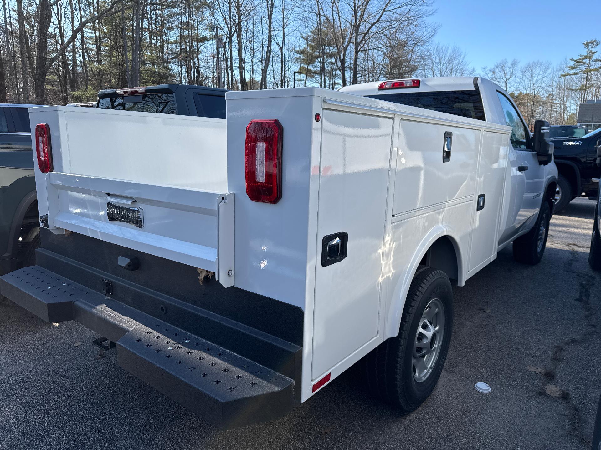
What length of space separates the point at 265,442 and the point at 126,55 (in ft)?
68.4

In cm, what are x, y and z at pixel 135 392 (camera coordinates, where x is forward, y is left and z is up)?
(288, 108, -110)

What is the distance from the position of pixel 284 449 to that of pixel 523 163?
12.1ft

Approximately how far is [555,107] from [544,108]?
7160 millimetres

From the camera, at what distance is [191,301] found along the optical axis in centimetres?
215

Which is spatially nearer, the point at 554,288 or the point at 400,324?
the point at 400,324

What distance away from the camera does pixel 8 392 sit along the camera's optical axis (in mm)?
2861

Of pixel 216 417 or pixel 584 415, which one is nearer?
pixel 216 417

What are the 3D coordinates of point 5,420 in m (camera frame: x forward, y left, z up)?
(2.57, 1.73, -1.14)

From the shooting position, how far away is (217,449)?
7.73 feet

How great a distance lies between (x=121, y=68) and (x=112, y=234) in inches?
1248

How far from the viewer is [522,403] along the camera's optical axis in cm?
285

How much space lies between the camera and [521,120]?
193 inches

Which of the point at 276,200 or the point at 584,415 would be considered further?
the point at 584,415

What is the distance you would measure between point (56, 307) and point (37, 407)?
69cm

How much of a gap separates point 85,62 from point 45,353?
32419mm

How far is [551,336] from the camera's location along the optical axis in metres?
3.87

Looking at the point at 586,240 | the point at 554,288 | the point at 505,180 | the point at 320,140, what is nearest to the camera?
the point at 320,140

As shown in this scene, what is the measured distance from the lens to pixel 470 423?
8.62 feet

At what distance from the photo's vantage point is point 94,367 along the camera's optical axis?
10.4 ft

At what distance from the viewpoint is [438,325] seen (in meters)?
2.86

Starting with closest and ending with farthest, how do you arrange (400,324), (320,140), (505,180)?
(320,140), (400,324), (505,180)

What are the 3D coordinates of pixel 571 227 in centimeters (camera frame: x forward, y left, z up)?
(910, -560, -5)
